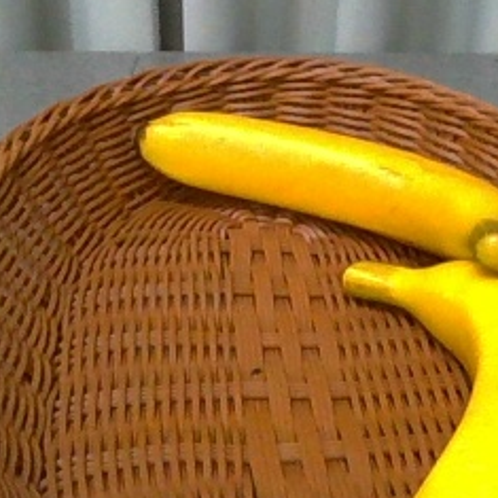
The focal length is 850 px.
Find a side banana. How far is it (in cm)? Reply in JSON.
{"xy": [490, 471], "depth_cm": 23.5}
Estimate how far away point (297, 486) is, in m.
0.276
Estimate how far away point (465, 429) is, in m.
0.256
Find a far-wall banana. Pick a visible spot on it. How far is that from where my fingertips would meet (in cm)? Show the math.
Where the fingertips would meet: pixel (268, 386), depth ≈ 10.0 cm
Far-wall banana: pixel (327, 183), depth ≈ 38.1 cm
Ahead = object depth − fingertip depth = 38.1 − 10.0 = 28.1 cm
Right of the fingertips ≈ 4.8 cm
Down from the fingertips ≈ -2.9 cm
Straight-line distance = √(ahead² + right² + down²) = √(28.1² + 4.8² + (-2.9)²) = 28.7 cm
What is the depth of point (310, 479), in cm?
27.8
